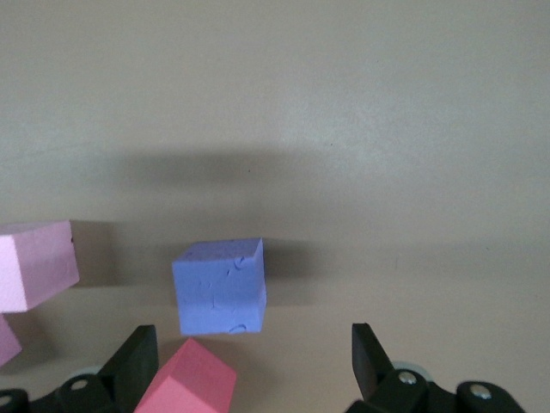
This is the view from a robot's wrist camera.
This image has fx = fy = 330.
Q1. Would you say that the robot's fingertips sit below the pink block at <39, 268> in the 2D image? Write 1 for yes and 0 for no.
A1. 1

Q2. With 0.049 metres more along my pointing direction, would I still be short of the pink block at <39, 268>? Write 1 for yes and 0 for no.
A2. 1

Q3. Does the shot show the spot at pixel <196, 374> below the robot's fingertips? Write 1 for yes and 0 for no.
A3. 1

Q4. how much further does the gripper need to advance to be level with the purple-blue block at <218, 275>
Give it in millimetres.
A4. 83 millimetres

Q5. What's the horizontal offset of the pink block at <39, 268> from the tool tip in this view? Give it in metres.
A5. Left by 0.178 metres

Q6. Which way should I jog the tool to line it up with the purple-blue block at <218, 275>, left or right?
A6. Left

